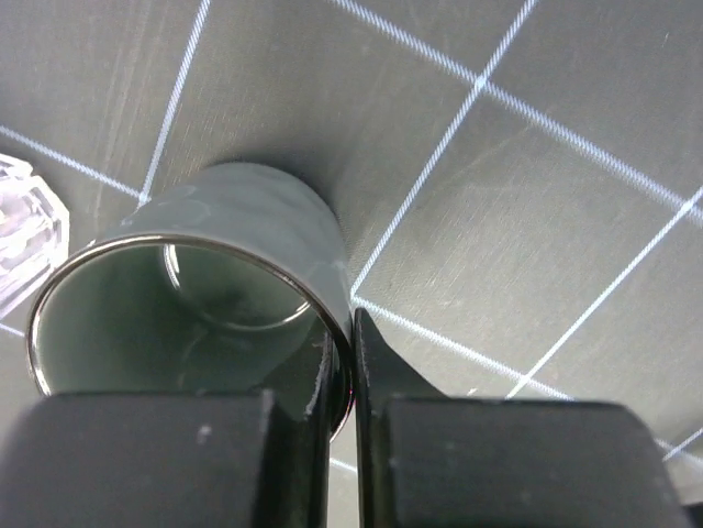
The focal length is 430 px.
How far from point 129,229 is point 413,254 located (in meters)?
0.122

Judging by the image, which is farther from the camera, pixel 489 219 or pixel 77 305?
pixel 489 219

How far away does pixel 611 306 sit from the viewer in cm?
20.3

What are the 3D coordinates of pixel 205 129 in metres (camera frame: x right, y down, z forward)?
(-0.060, -0.057, 0.177)

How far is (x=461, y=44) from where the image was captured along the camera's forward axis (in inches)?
6.24

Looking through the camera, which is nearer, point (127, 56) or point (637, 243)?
point (127, 56)

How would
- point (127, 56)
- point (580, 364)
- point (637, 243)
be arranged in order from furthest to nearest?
1. point (580, 364)
2. point (637, 243)
3. point (127, 56)

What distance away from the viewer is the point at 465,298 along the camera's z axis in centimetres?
20.6

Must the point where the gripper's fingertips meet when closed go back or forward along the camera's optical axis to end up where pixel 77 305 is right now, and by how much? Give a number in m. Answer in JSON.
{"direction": "back", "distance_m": 0.023}

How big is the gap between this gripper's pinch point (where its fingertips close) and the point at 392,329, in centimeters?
7.2

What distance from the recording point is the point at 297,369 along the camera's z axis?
9.3 centimetres

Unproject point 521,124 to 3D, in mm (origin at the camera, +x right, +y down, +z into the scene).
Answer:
(67, -56, 170)

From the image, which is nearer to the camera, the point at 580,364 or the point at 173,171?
the point at 173,171

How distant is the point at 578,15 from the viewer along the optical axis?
152mm

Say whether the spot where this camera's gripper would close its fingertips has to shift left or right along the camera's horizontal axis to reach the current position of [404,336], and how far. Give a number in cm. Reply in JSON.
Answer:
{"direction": "right", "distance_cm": 3.0}

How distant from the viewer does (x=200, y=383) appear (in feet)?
0.542

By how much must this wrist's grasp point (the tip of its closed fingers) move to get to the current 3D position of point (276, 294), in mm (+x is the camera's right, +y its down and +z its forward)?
(-32, -5, 49)

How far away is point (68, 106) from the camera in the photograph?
17.6 centimetres

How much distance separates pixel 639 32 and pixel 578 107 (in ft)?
0.099

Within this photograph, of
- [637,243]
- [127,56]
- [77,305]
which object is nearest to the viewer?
[77,305]

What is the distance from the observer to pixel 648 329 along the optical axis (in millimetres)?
208

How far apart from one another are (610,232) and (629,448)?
18.3 cm

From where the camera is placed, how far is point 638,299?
7.92 inches

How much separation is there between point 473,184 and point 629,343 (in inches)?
4.63

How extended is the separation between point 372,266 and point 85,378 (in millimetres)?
120

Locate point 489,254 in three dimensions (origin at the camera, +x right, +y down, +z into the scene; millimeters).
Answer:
(62, -5, 195)

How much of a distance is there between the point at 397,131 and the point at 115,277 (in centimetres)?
11.8
